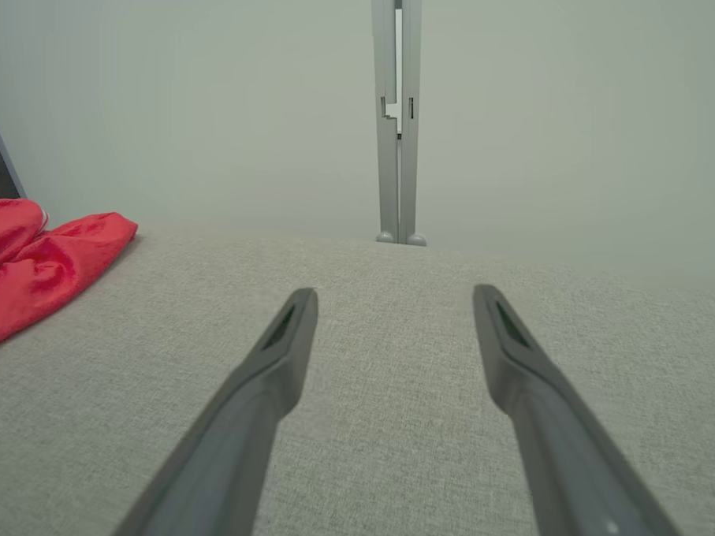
the surface at (137,143) camera depth (cm) = 90.3
the surface at (494,228) camera depth (cm) = 74.7
the surface at (493,356) camera depth (cm) = 8.6
